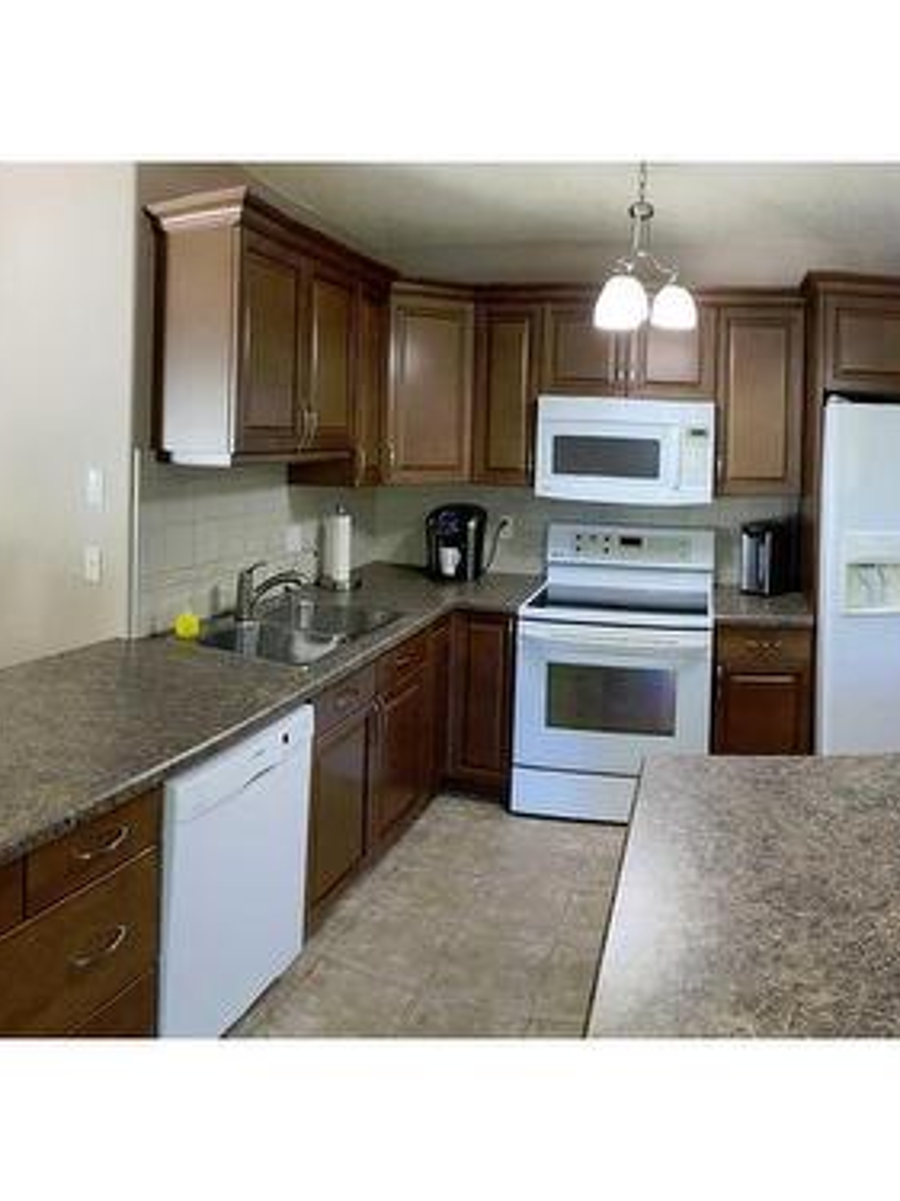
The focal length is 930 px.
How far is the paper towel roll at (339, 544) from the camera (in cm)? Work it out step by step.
Opposite edges: (340, 508), (339, 590)
Real size ≈ 32.0 cm
Size in pixels = √((340 - 339)² + (590 - 508)²) = 82 px
Distance = focal length · real size / size in pixels = 930 · 32.0 / 82 = 362.9 cm
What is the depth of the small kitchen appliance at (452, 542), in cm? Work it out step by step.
Opposite edges: (456, 502), (456, 581)
Real size ≈ 33.1 cm
Size in pixels = 581 - 502 = 79 px
Distance = focal length · real size / size in pixels = 930 · 33.1 / 79 = 389.7 cm
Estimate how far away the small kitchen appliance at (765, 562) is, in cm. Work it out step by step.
Opposite edges: (769, 519), (769, 596)
Real size ≈ 30.7 cm
Size in pixels = 596 - 519 = 77 px
Distance = focal length · real size / size in pixels = 930 · 30.7 / 77 = 370.8 cm
